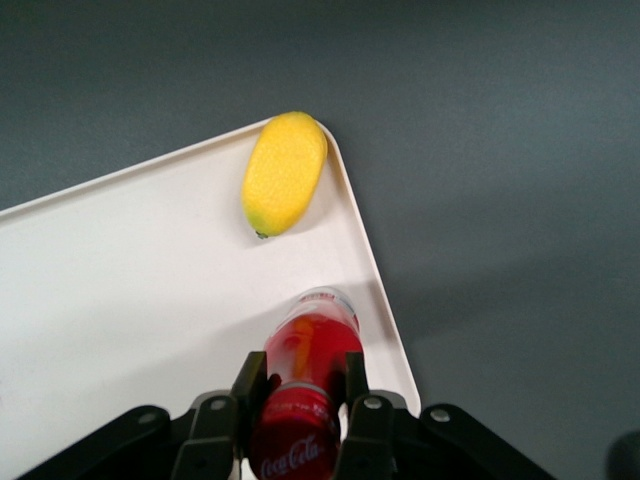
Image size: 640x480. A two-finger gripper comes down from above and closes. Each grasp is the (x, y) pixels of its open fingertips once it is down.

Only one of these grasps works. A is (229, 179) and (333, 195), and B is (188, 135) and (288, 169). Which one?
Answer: A

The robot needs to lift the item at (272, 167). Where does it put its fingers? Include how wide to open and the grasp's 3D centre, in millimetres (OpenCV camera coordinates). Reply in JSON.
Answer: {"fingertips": [[237, 162], [330, 195]], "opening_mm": 68, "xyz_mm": [-28, -43, 269]}

